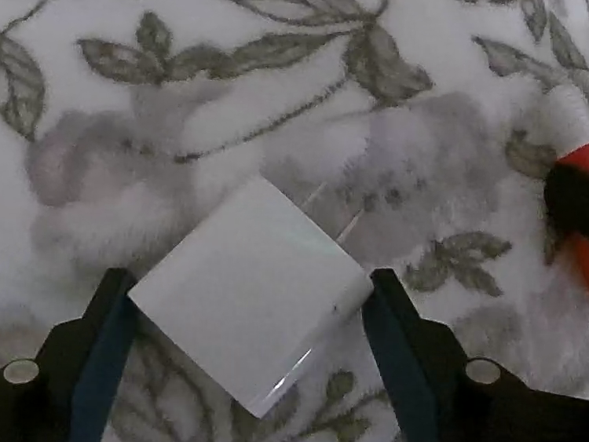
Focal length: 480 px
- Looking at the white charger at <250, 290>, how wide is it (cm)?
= 4
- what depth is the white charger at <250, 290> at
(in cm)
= 10
